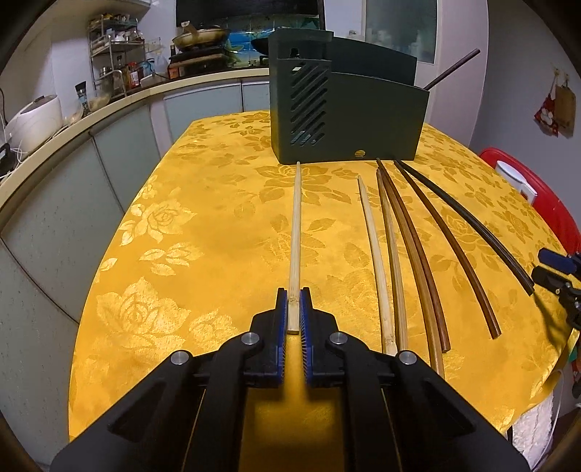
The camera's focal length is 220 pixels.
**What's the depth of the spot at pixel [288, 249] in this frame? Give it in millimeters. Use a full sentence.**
The spot at pixel [288, 249] has a depth from the camera of 162 millimeters.

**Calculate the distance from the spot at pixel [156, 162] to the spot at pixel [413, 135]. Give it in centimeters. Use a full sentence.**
The spot at pixel [413, 135] lies at a distance from the spot at pixel [156, 162] of about 108.1 centimeters.

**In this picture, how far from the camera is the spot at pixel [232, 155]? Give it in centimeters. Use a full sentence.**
From the viewpoint of this photo, the spot at pixel [232, 155] is 28.4 centimeters away.

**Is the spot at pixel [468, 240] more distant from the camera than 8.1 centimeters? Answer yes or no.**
yes

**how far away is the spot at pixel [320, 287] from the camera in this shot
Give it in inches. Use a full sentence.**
The spot at pixel [320, 287] sits 5.5 inches from the camera.

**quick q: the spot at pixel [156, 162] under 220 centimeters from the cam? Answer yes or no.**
yes

